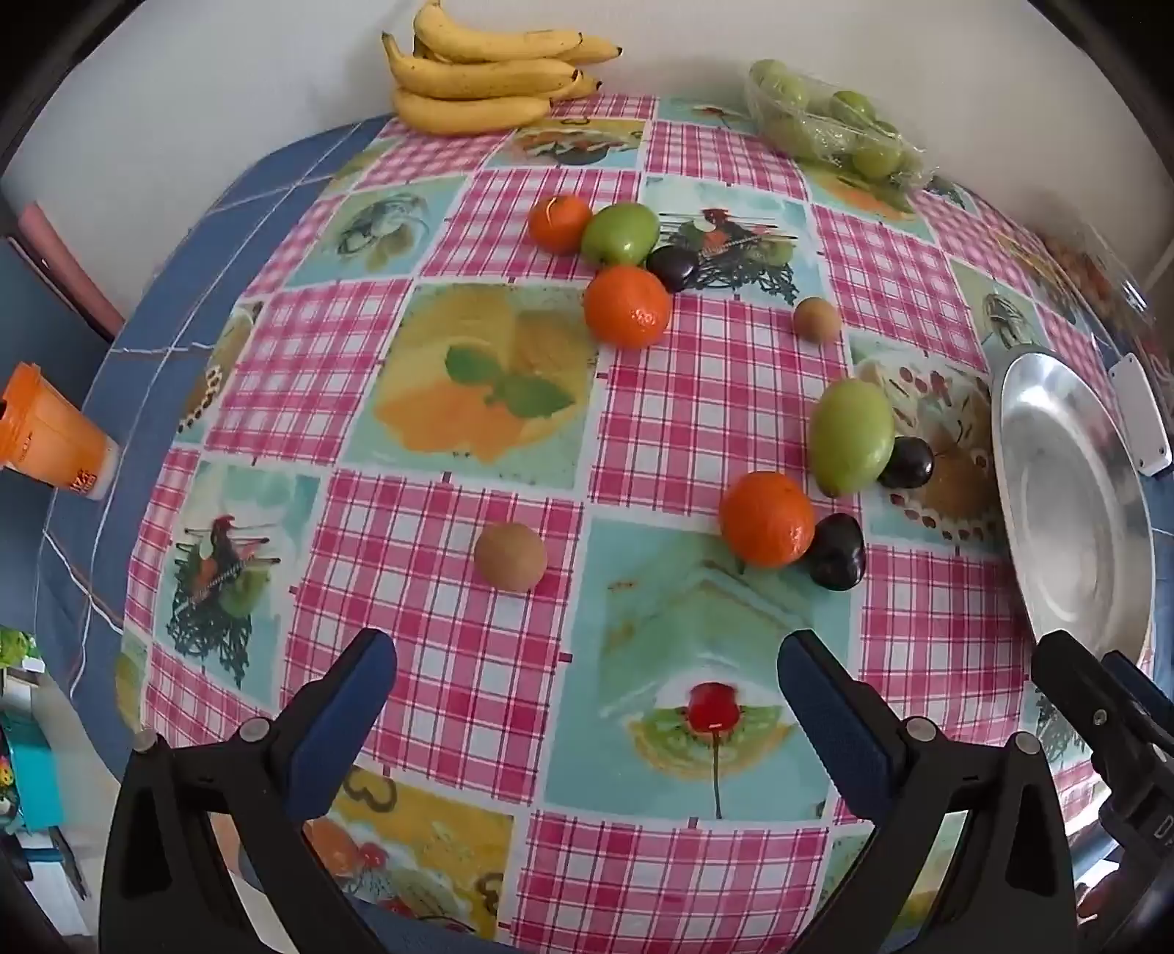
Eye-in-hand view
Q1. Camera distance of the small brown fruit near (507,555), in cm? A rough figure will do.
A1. 16

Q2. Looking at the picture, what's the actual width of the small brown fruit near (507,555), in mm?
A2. 27

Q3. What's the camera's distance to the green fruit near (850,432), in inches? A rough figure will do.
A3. 6

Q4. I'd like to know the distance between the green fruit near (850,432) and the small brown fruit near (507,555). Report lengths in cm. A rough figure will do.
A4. 14

